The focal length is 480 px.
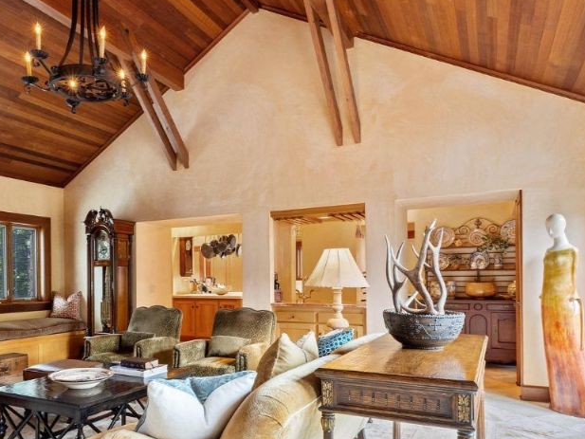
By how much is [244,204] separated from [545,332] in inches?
137

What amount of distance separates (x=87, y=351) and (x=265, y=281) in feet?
7.51

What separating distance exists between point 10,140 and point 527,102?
19.2 feet

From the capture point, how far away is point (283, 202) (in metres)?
5.93

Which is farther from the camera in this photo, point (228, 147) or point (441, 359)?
point (228, 147)

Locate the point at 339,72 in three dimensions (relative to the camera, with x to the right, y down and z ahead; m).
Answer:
(0.44, -1.49, 5.36)

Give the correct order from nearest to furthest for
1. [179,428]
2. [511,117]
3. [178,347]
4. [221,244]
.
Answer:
1. [179,428]
2. [178,347]
3. [511,117]
4. [221,244]

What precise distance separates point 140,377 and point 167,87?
4497 millimetres

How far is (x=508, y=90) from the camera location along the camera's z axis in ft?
16.8

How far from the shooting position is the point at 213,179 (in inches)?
250

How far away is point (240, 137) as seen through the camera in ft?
20.5

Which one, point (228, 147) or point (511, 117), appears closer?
point (511, 117)

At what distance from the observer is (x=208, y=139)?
644cm

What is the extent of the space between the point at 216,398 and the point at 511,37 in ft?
12.6

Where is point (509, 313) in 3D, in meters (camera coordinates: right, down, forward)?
(2.70, 1.24, 6.50)

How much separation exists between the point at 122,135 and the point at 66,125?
2.89ft

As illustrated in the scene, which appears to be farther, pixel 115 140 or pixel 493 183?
pixel 115 140

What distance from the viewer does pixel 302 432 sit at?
1.74 metres

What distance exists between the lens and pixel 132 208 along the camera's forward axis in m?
6.72

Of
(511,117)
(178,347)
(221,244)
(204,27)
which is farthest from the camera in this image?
(221,244)

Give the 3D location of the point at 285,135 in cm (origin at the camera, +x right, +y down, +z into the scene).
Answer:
(-13, -99, 603)

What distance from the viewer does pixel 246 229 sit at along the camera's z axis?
610 centimetres

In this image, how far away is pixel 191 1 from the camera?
561 centimetres
